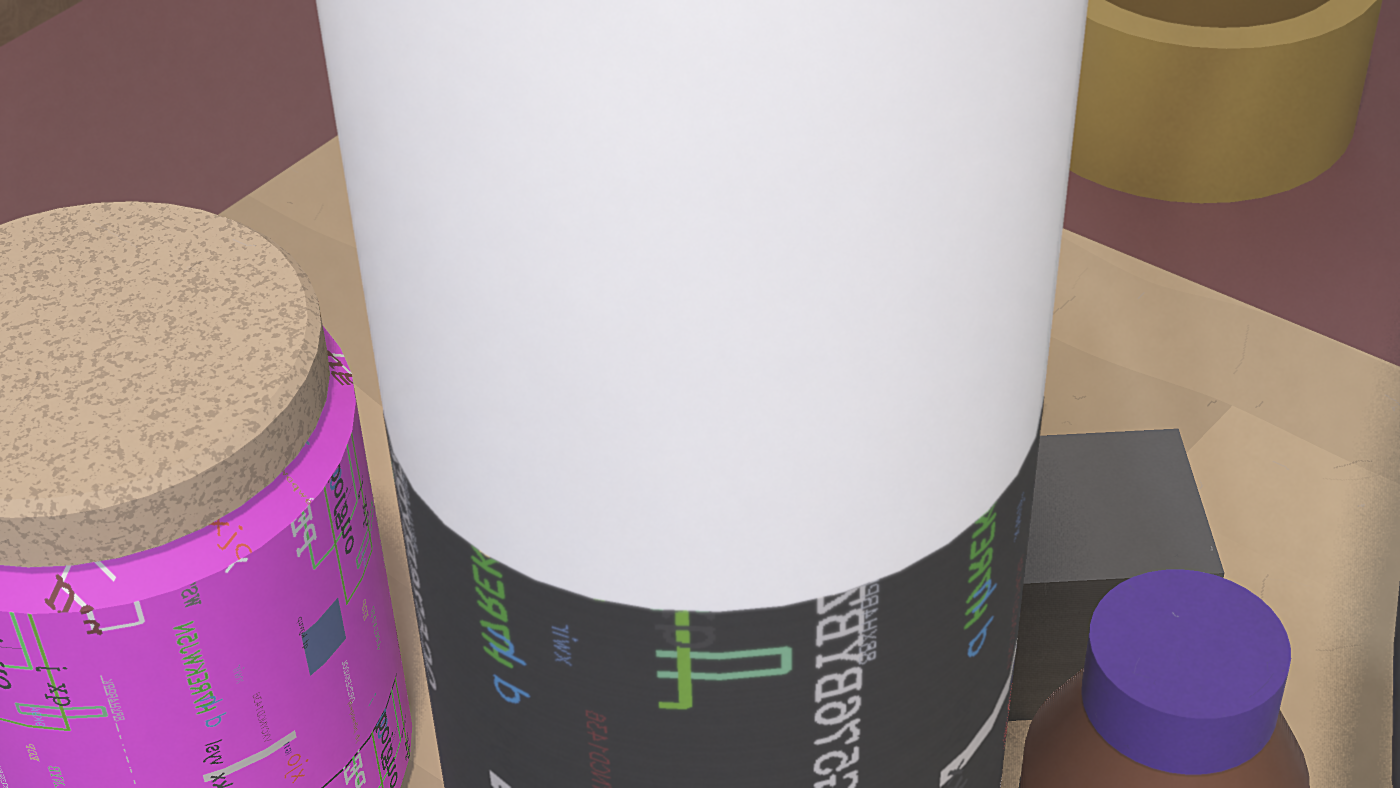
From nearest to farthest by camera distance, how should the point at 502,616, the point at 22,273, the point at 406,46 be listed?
the point at 406,46
the point at 502,616
the point at 22,273

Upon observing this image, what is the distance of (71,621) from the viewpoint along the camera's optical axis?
13.49 inches

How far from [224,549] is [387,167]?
0.132 metres

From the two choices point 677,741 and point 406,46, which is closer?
point 406,46

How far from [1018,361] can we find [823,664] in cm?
4.5

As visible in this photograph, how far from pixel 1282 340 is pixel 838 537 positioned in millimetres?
305

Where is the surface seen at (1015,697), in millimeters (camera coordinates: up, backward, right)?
(-61, -436, 64)

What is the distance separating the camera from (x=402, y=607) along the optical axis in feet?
1.536

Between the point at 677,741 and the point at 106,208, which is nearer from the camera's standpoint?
the point at 677,741

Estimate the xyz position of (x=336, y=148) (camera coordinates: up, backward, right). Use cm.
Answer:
(6.8, -59.7, -10.1)

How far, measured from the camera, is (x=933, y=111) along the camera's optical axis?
21.7cm

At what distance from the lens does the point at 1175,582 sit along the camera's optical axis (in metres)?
0.335

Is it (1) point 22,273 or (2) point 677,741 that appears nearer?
(2) point 677,741

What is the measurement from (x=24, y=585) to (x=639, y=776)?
0.119 m

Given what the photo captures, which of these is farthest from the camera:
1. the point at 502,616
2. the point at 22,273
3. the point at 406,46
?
the point at 22,273

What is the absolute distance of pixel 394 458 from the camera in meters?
0.278

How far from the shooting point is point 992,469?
0.263 m

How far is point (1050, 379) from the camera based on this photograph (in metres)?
0.519

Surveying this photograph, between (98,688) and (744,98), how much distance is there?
194mm

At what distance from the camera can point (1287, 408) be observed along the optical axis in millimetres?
509

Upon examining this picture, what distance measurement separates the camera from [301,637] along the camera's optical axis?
37.0 centimetres

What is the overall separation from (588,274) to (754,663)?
0.062 meters

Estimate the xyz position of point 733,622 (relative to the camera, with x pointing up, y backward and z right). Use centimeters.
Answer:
(-2.7, -25.8, 0.4)
